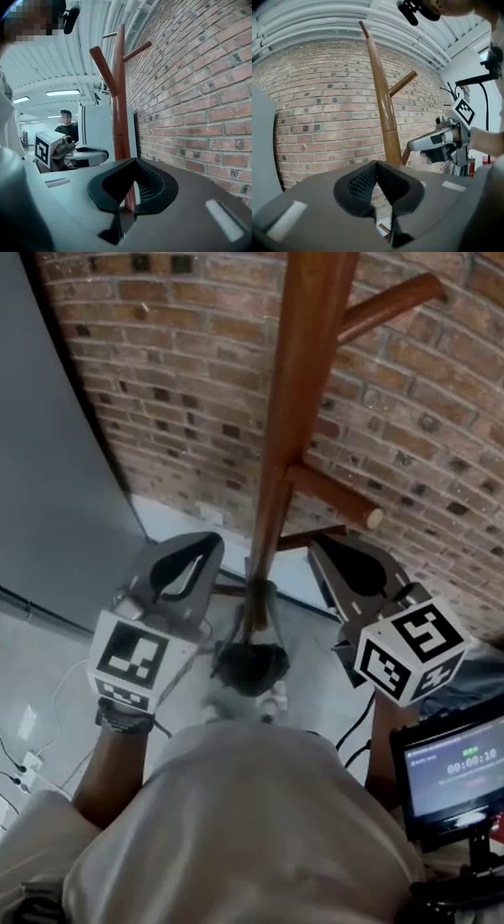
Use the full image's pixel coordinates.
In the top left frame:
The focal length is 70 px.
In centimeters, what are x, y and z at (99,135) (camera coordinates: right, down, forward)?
(-24.5, 9.1, 66.8)

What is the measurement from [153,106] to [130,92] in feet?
1.931

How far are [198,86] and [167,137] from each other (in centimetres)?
33.2

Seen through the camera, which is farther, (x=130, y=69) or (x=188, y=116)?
(x=130, y=69)

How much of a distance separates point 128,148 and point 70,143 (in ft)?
0.555

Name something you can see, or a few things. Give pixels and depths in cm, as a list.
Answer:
- pole (119, 98): 14.2 cm

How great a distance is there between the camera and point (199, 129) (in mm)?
225

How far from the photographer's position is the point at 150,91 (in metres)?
0.566

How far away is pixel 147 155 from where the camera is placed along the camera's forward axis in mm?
675

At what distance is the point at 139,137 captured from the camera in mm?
845

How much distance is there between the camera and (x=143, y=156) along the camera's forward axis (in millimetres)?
769

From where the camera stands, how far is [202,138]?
0.688 ft

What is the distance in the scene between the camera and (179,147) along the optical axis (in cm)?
33.6

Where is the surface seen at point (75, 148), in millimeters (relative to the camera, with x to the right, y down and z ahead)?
(-141, 63, 189)

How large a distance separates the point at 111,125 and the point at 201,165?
713 millimetres

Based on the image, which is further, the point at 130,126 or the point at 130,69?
the point at 130,69

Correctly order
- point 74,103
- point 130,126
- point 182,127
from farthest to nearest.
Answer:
point 74,103 > point 130,126 > point 182,127

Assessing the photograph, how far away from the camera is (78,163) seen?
146 mm
